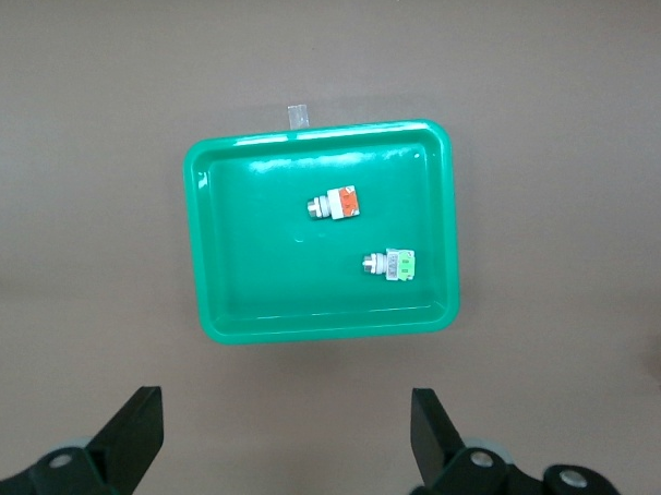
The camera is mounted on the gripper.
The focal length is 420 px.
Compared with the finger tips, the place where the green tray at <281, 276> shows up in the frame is higher.
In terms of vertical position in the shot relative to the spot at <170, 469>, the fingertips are further up.
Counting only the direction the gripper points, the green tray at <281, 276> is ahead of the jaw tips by 16.1 in.
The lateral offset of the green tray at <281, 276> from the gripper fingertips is 1.4 in to the left.
